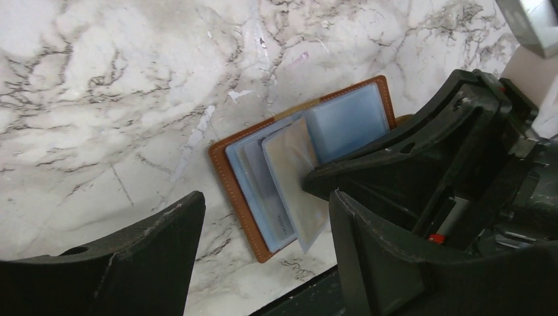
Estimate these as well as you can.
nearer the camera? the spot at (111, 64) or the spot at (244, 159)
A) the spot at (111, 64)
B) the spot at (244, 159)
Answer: A)
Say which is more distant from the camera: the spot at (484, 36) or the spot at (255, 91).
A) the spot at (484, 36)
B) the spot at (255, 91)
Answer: A)
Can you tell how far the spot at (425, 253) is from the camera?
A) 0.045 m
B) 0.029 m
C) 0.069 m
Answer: C)
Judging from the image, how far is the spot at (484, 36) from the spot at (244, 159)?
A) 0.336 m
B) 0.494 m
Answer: A)
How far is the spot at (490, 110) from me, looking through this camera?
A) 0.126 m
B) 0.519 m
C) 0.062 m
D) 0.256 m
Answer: A)
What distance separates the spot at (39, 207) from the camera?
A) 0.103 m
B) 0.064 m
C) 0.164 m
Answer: C)
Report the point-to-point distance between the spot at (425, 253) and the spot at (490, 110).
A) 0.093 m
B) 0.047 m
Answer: A)
